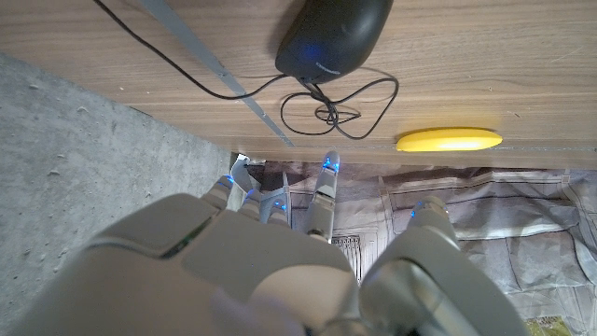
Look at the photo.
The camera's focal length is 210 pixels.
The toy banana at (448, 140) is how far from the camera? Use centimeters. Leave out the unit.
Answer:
34.5
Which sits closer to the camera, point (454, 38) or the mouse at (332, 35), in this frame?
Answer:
mouse at (332, 35)
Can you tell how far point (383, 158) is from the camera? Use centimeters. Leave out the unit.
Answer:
64.2
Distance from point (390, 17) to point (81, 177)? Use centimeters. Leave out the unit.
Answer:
41.8
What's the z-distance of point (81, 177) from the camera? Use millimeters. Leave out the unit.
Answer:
296
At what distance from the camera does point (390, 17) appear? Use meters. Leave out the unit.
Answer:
0.148
